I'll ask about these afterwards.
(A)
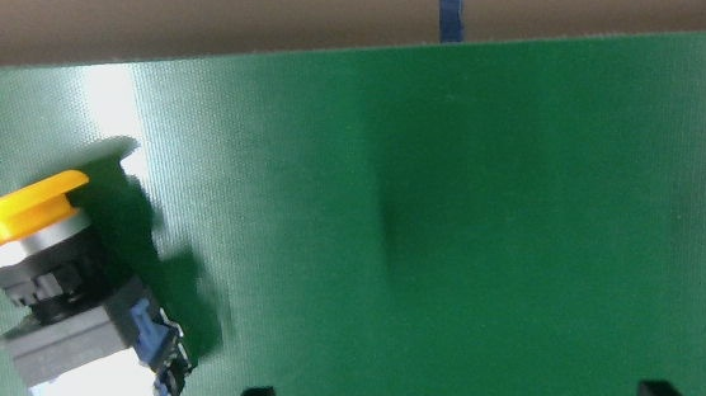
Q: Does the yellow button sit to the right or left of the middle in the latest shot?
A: left
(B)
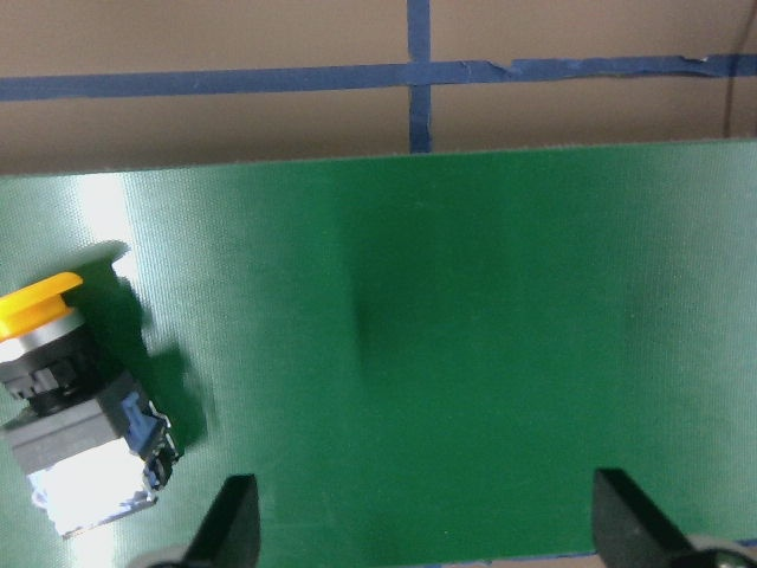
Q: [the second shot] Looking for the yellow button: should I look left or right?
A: left
